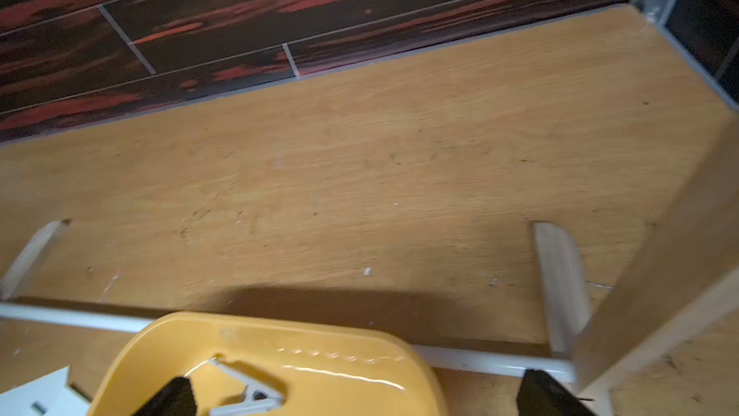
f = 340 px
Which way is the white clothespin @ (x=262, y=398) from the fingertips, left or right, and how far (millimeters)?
The left/right gap between the gripper fingers and the white clothespin @ (x=262, y=398) measures 72 millimeters left.

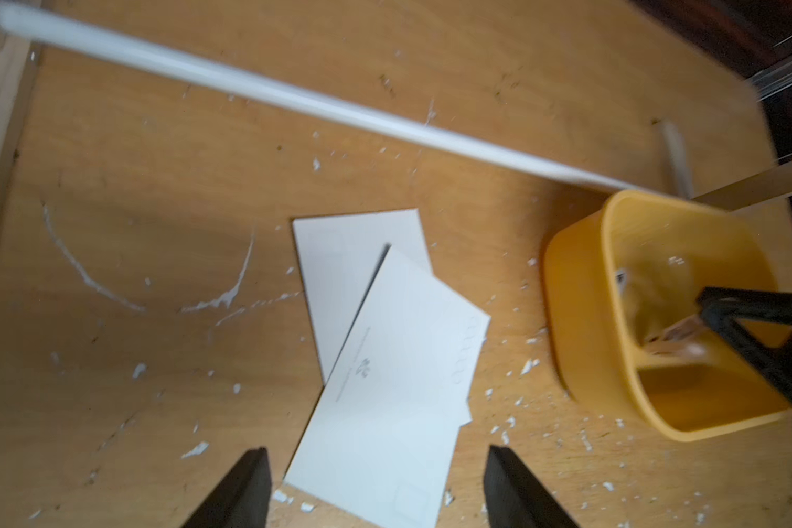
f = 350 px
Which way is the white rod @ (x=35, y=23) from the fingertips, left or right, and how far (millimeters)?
The left/right gap between the gripper fingers and the white rod @ (x=35, y=23) measures 160 millimeters left.

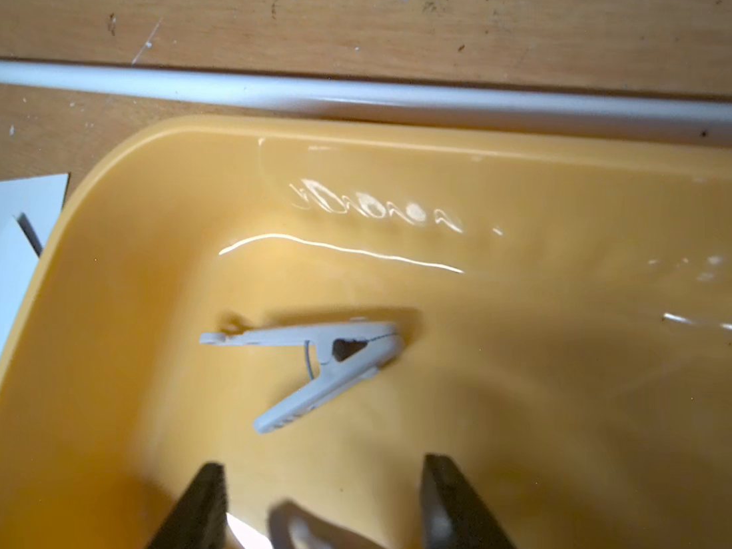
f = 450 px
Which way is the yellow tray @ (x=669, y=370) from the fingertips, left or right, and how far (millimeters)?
The left/right gap between the gripper fingers and the yellow tray @ (x=669, y=370) measures 96 millimeters right.

